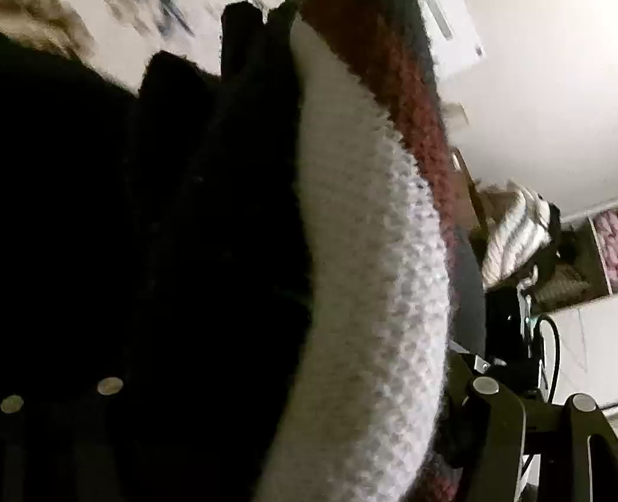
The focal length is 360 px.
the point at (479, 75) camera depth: 1512 mm
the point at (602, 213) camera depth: 2228 mm
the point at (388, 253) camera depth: 58 mm
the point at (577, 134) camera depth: 1682 mm
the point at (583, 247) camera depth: 2321 mm
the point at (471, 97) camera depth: 1633 mm
